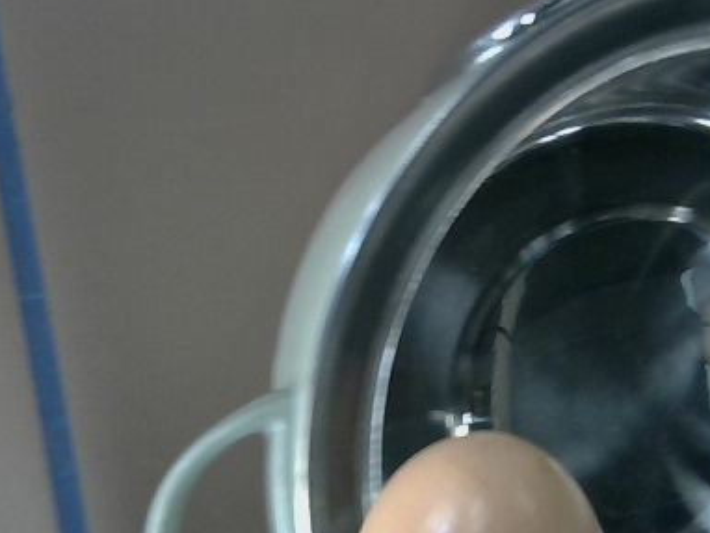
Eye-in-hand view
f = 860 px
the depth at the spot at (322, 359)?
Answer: 196 mm.
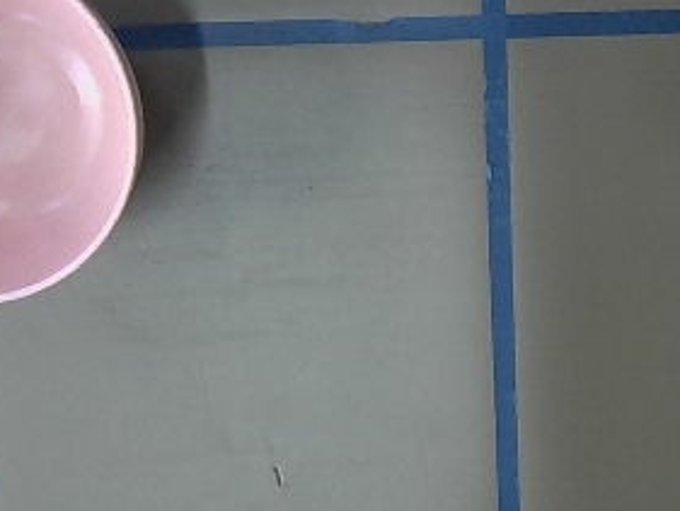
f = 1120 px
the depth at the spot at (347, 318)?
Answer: 489 mm.
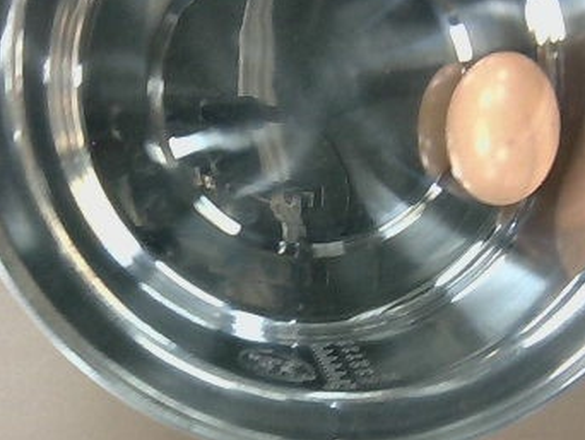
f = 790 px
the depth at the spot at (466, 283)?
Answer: 317 mm.
